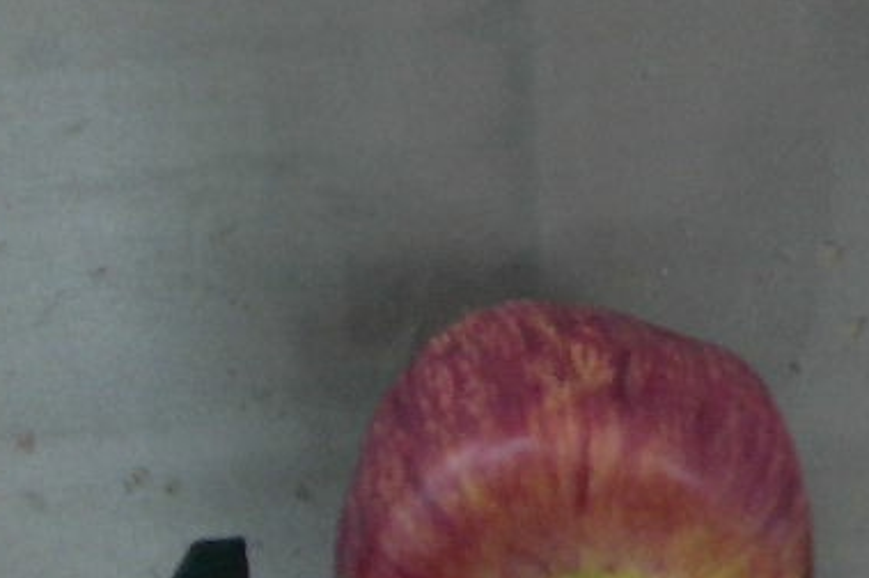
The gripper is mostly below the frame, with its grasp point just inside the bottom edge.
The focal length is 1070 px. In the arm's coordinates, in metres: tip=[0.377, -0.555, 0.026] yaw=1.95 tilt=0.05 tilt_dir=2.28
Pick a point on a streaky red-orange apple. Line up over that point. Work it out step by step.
Streaky red-orange apple: at (578, 544)
Going straight down, the gripper lands at: (567, 563)
Gap right in the image ~ -0.002 m
Gap up in the image ~ 0.021 m
Image right, in the arm's axes = (cos(yaw), sin(yaw)) = (cos(1.95), sin(1.95)) = (-0.370, 0.929)
Image up, in the arm's axes = (-sin(yaw), cos(yaw)) = (-0.929, -0.370)
Move = gap right * image right + gap up * image up = -0.002 * (-0.370, 0.929) + 0.021 * (-0.929, -0.370) = (-0.019, -0.010) m
New position = tip + move = (0.377, -0.555) + (-0.019, -0.010) = (0.358, -0.565) m
Length of the move = sqrt((-0.019)**2 + (-0.010)**2) = 0.021 m
Lined up before moving (within 0.02 m)? 0.021 >= 0.02, so no
